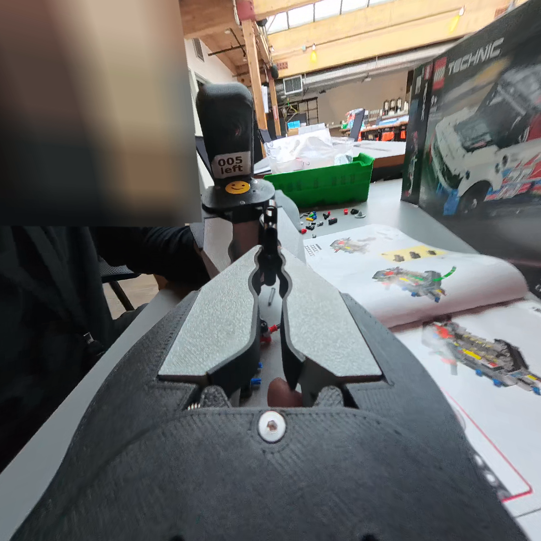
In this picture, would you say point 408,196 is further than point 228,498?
Yes

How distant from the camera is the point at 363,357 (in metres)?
0.069

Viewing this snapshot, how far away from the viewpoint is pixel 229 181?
0.798 feet

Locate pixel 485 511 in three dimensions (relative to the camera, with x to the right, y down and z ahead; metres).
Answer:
(0.040, 0.044, 0.042)

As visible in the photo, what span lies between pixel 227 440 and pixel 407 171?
0.633 m

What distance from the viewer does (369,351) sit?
71 millimetres

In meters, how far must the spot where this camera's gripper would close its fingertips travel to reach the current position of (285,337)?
0.085

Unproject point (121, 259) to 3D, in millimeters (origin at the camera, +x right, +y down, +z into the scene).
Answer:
(-264, -19, 402)

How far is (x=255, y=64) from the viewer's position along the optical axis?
13.998 feet

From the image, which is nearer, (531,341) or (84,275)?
(531,341)

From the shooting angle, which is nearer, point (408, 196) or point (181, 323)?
point (181, 323)

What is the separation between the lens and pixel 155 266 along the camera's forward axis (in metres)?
0.386

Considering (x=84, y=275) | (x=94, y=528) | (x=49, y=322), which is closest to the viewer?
(x=94, y=528)

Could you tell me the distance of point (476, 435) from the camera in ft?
0.465

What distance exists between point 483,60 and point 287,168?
0.451m

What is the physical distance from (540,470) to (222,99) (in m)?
0.308

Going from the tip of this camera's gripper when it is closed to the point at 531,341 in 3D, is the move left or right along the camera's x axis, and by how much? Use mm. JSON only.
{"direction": "right", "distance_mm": 217}

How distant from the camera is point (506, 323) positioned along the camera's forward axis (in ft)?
0.680

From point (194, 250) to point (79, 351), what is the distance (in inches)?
7.84

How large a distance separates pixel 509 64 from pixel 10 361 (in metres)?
0.613

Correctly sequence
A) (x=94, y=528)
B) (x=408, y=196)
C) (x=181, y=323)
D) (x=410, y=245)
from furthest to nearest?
(x=408, y=196) → (x=410, y=245) → (x=181, y=323) → (x=94, y=528)

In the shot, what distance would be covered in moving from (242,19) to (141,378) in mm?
5767

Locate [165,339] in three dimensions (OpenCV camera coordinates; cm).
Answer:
(-3.4, 2.3, 7.4)

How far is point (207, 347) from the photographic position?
0.236 feet

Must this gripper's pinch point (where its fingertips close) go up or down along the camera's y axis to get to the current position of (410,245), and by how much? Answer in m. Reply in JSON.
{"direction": "up", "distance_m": 0.026}

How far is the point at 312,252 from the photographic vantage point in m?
0.398

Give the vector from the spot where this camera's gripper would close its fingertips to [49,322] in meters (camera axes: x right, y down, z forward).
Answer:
(-0.261, 0.075, 0.115)
